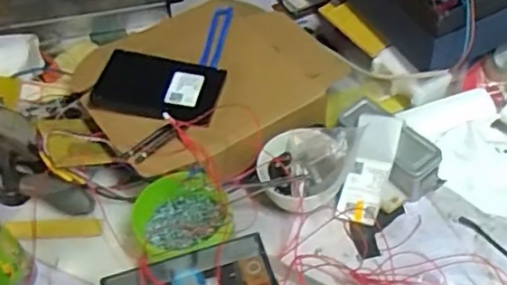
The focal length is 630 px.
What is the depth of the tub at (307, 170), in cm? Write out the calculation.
Endpoints: (254, 170), (346, 170)
Physical size ≈ 12.4 cm
Size in pixels = 346 - 254 = 92 px
Depth = focal length * physical size / size in pixels = 630 * 12.4 / 92 = 84.9 cm
